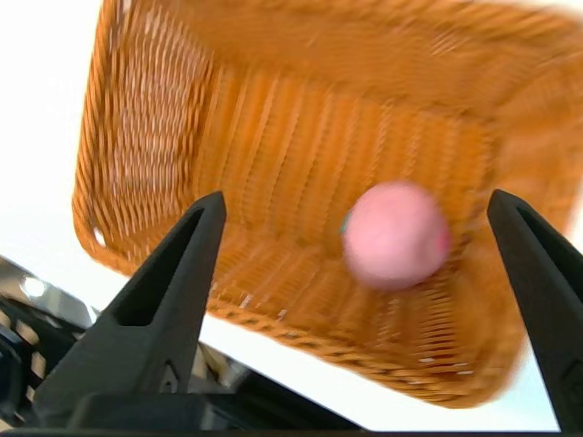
Input: The basket seen at column 271, row 151 from the peach seen at column 395, row 234, distance? A rough figure will do. Tell me briefly.
Output: Approximately 145 mm.
Input: Which is the closer of the two, point column 382, row 93 or the peach seen at column 395, row 234? Answer in a sentence.
Output: I'd say the peach seen at column 395, row 234.
Input: how far away is point column 13, row 17 from point column 124, row 174
A rough figure will do. Answer in a sentence.
Output: They're about 317 mm apart.
Input: Range to the basket seen at column 271, row 151? A rough figure will do. Tell me briefly.
Output: Maybe 335 mm.
Input: i need the depth for point column 13, row 17
A rough figure will do. Tell me briefly.
Output: Estimated at 472 mm.
Input: From the camera's point of view, is point column 124, row 174 or point column 408, row 382 farther away? Answer in a sentence.
Output: Point column 124, row 174 is the more distant one.
Input: Which one's nearer, point column 518, row 220 or point column 288, row 334? Answer in a sentence.
Output: Pretty sure it's point column 518, row 220.
